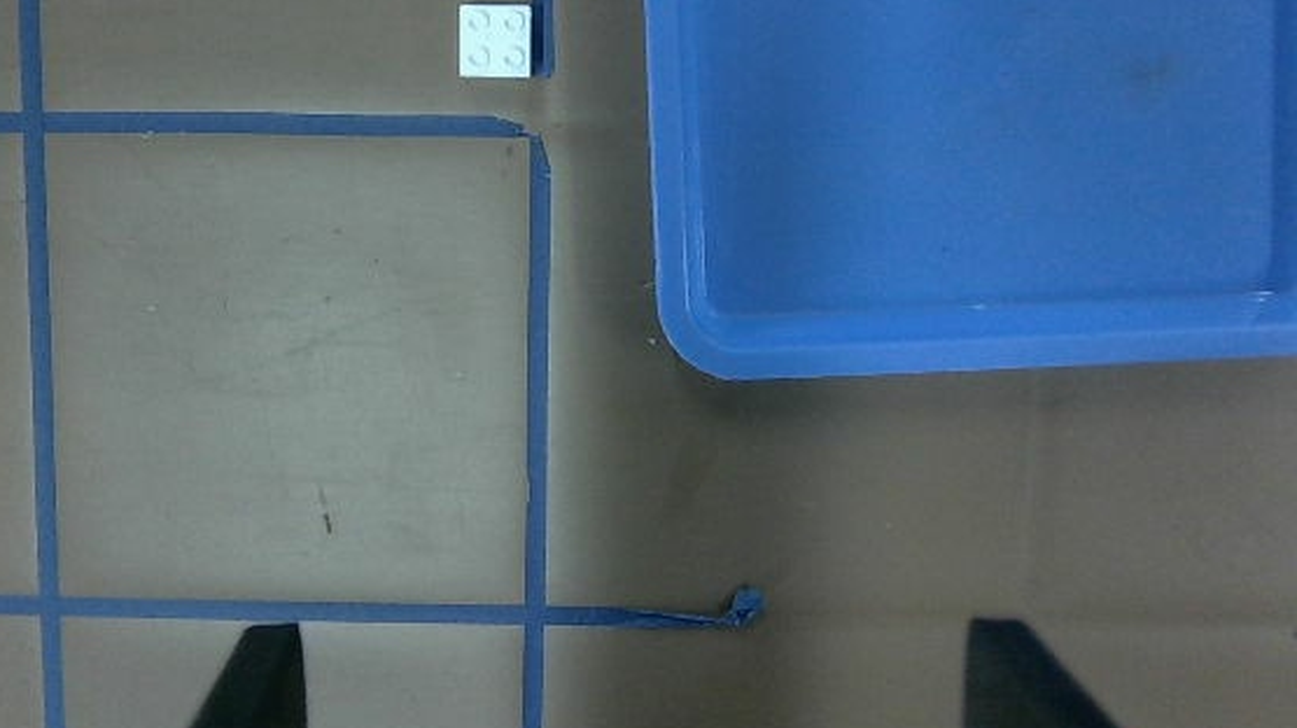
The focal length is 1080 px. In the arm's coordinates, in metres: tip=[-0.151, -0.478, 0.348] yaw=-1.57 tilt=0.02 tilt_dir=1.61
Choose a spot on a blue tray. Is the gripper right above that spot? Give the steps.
Blue tray: at (973, 19)
Where the gripper would land: (597, 283)
Gap right in the image ≈ 0.176 m
Gap up in the image ≈ 0.123 m
Image right, in the arm's axes = (cos(yaw), sin(yaw)) = (cos(-1.57), sin(-1.57)) = (0.001, -1.000)
Image up, in the arm's axes = (-sin(yaw), cos(yaw)) = (1.000, 0.001)
Move = gap right × image right + gap up × image up = 0.176 × (0.001, -1.000) + 0.123 × (1.000, 0.001) = (0.123, -0.176) m
Target = tip + move = (-0.151, -0.478) + (0.123, -0.176) = (-0.028, -0.654) m
Length of the move = √(0.123² + (-0.176)²) = 0.215 m
Lined up (within 0.02 m)? 0.215 ≥ 0.02, so no
